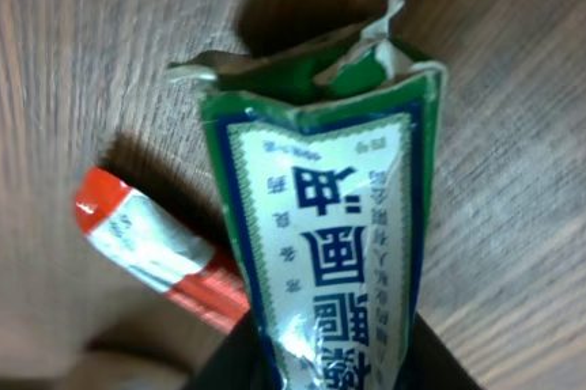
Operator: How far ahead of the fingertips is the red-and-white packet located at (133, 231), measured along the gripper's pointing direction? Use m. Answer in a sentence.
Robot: In the gripper's forward direction, the gap from the tips to the red-and-white packet located at (133, 231) measures 0.016 metres.
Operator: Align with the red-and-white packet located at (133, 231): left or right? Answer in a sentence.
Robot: The side of the gripper that the red-and-white packet located at (133, 231) is on is the left.
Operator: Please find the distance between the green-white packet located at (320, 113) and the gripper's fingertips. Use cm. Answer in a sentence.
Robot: Right now, the green-white packet located at (320, 113) is 5.9 centimetres from the gripper tips.
